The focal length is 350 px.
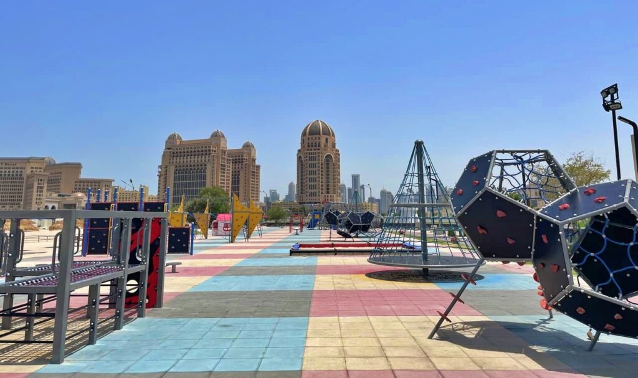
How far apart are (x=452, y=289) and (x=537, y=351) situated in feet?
16.9

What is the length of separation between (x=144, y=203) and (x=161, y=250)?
73.1 inches

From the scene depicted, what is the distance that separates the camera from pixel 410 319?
24.6ft

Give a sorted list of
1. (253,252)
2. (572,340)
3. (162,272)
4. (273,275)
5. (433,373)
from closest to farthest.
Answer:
(433,373)
(572,340)
(162,272)
(273,275)
(253,252)

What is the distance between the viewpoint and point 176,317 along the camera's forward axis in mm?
7828

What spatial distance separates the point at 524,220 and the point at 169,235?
16.5 m

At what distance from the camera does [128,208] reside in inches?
414

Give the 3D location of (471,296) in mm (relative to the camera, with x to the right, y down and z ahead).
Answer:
(4330, 3046, 10000)

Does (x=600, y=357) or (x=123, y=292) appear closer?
(x=600, y=357)

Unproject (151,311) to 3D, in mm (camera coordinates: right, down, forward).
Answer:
(-3971, 2902, 8320)

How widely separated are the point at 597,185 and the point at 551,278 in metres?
1.78

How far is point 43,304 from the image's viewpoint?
31.1ft

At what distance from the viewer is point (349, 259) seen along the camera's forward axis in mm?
18281

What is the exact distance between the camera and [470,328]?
22.9 ft

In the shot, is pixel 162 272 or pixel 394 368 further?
pixel 162 272

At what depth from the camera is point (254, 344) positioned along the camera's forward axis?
19.9 ft

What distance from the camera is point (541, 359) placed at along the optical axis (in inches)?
212

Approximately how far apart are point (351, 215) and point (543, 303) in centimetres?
2724

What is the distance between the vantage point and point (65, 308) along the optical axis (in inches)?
206

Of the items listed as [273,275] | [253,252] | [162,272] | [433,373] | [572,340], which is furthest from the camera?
[253,252]

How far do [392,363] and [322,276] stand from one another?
26.5ft

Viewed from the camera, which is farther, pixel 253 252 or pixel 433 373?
pixel 253 252

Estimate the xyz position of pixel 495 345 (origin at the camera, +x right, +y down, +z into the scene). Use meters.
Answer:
(2.99, 2.67, 5.97)
